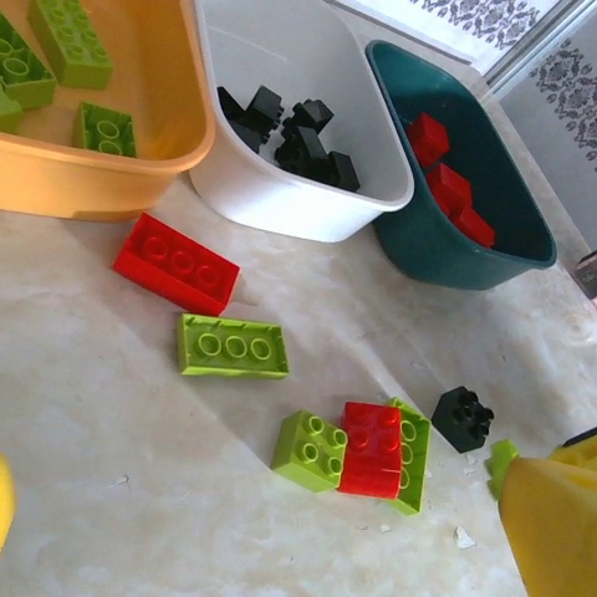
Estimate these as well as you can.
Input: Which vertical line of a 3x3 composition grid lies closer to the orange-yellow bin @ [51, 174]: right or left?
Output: left
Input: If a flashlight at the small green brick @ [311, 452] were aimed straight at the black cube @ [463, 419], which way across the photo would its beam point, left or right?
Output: right
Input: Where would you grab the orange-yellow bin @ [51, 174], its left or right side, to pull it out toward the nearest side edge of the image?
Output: left
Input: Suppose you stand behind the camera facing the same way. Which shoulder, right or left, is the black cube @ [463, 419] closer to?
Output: right
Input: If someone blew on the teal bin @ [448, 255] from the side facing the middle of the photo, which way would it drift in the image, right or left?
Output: right
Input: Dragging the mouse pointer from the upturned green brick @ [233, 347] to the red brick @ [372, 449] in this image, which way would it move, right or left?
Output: right
